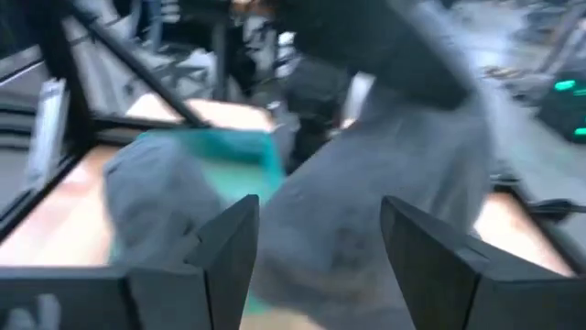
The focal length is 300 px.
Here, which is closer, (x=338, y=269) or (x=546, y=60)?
(x=338, y=269)

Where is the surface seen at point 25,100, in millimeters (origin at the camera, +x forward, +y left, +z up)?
(517, 469, 109)

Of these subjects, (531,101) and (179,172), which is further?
(531,101)

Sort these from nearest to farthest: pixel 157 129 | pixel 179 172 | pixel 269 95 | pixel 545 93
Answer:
pixel 179 172, pixel 157 129, pixel 269 95, pixel 545 93

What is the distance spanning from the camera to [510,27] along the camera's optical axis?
4453 millimetres

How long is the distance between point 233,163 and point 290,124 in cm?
11.7

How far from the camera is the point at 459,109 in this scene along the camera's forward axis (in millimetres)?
137

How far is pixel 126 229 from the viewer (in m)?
0.24

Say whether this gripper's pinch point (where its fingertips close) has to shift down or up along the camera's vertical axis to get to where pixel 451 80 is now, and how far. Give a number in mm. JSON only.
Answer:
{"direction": "up", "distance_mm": 56}

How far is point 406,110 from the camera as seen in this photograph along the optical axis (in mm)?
145

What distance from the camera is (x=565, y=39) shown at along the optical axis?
2970mm

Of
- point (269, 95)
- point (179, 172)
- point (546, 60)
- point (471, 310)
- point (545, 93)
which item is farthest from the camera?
point (546, 60)

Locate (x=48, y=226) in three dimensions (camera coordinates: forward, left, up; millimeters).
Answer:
(365, 303, -80)

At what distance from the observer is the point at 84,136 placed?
1.535 feet

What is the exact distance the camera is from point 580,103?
8.048 ft

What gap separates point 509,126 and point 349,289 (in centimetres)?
315.0

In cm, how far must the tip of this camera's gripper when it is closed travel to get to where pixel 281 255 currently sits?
4.2

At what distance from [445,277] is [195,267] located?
2.21 inches

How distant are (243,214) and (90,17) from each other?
0.42 m

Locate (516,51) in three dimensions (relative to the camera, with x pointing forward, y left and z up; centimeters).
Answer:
(398.4, -304.6, 149.9)

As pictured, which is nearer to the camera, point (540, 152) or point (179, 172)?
point (179, 172)

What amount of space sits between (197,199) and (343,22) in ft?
0.70

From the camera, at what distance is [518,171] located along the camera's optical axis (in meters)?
2.10

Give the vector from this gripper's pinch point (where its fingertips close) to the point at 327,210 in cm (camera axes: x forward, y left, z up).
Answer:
(2.9, -0.6, -0.4)

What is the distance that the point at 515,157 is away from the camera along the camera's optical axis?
7.380 ft

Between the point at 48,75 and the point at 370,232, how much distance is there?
0.48 metres

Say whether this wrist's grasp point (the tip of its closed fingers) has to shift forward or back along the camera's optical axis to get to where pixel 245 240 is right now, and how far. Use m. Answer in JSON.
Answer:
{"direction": "back", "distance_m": 0.024}
